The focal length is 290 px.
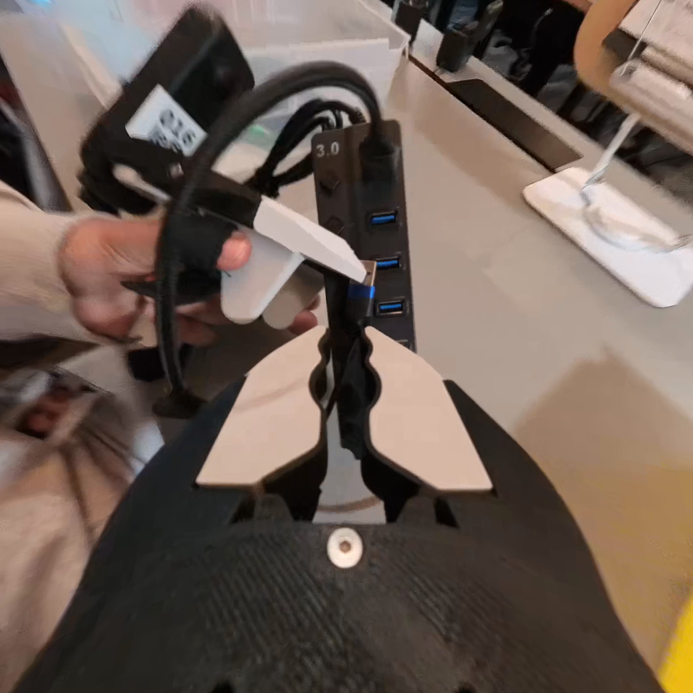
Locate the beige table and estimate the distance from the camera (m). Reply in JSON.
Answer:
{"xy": [506, 300], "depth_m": 0.303}

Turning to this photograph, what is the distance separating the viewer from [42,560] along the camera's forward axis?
168 millimetres

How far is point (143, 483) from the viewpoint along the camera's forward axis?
0.064m

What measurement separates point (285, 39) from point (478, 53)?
2.114 meters

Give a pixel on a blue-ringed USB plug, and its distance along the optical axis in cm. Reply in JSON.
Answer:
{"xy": [361, 296], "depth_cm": 14.5}

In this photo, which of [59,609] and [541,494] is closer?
[541,494]

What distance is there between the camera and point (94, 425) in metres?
0.253

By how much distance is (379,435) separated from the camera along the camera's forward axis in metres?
0.076

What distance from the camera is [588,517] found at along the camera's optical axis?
21.3 centimetres

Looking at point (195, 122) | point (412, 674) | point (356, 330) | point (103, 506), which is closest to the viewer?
point (412, 674)

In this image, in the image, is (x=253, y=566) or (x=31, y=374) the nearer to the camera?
(x=253, y=566)

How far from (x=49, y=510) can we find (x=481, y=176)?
0.551 metres

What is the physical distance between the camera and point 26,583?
15.9 centimetres

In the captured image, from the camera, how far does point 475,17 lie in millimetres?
1588

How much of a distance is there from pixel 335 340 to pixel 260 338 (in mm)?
106

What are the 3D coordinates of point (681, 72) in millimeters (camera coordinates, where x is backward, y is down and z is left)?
(-247, -233, -285)

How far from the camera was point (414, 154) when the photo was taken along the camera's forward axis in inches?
15.71

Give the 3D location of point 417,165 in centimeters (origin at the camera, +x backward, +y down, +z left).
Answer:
(-38.8, -24.2, -9.5)

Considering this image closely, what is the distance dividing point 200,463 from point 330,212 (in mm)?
130
